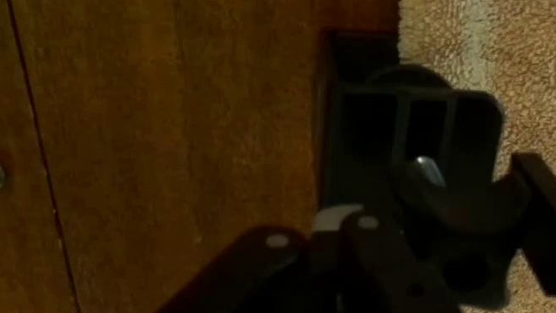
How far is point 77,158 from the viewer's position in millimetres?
272

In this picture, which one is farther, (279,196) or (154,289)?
(154,289)

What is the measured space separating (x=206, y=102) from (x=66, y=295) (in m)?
0.12

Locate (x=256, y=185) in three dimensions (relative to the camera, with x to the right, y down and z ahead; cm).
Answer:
(-0.9, 1.2, 27.5)

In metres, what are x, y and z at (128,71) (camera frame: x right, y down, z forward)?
(-0.059, -0.034, 0.251)

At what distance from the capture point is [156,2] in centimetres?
23.6

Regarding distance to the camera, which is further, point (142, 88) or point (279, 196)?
point (279, 196)

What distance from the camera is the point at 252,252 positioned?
118mm

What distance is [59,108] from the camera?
0.26m

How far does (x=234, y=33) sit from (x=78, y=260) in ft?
0.43

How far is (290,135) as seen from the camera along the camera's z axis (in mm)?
261

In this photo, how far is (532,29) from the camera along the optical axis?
22.9 centimetres

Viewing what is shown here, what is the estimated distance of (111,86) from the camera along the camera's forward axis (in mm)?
255

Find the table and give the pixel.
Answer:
[177, 58]

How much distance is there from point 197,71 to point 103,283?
11.8 cm

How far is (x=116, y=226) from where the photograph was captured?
28.8 centimetres

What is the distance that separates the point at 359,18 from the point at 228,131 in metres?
0.07

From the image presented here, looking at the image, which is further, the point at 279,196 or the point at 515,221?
the point at 279,196
